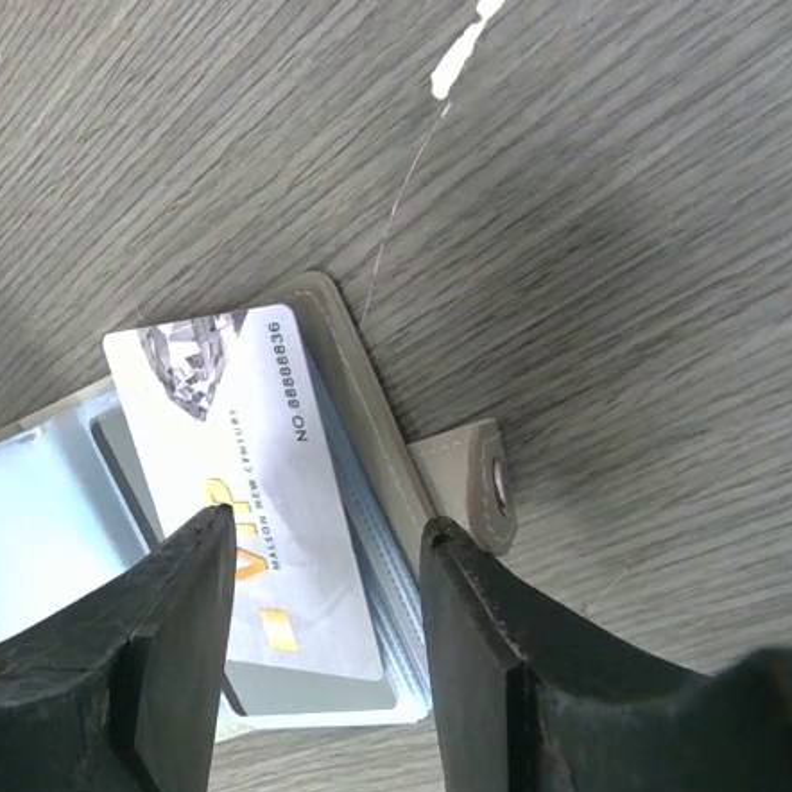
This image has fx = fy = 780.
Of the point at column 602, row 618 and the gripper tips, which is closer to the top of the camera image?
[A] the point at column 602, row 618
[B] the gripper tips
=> B
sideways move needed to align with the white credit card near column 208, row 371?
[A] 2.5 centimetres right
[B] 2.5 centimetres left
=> B
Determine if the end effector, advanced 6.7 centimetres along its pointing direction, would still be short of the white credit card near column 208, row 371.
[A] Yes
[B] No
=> B
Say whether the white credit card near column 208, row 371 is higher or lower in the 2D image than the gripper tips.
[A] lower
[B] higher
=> B
